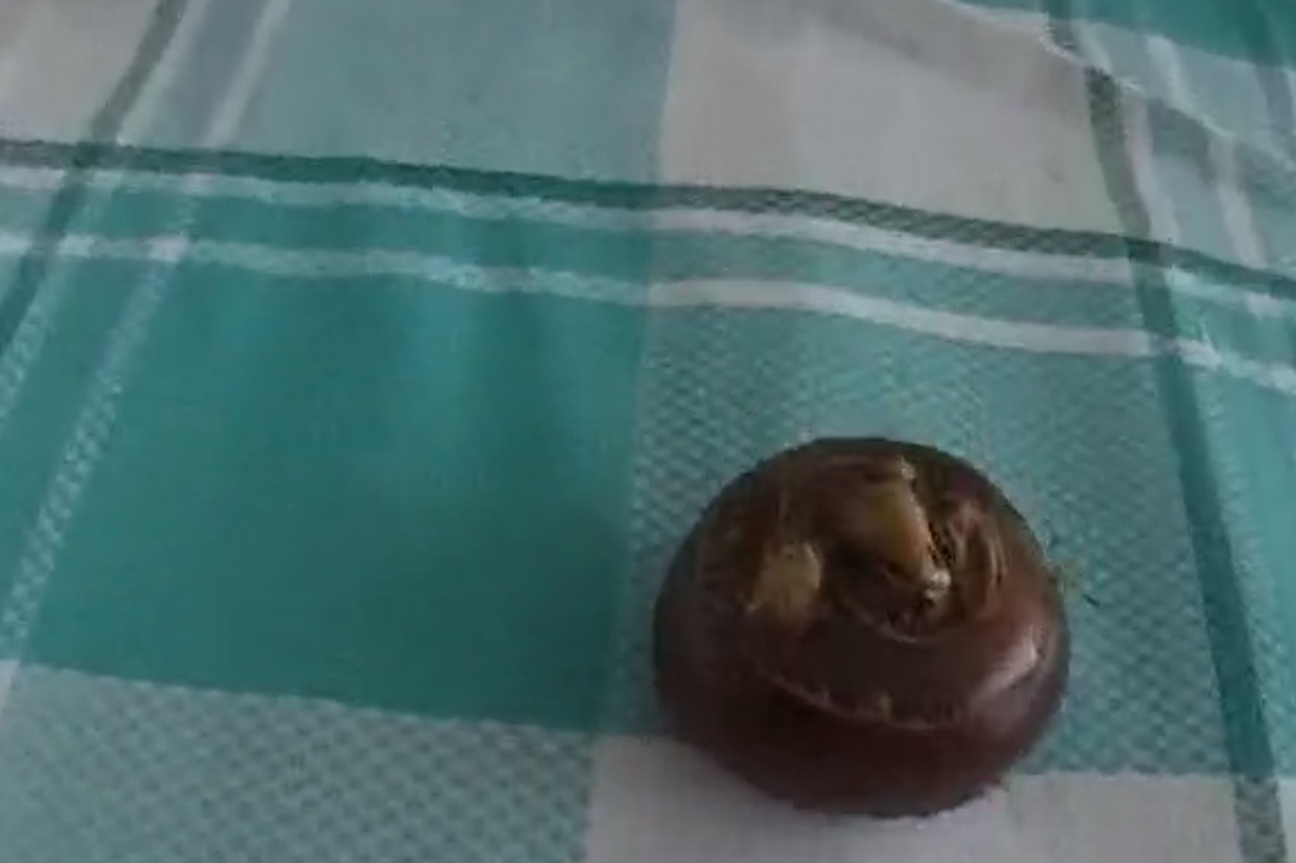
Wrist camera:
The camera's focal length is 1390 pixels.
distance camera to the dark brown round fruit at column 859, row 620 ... 14.5 cm.
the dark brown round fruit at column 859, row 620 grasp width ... 4.5 cm.
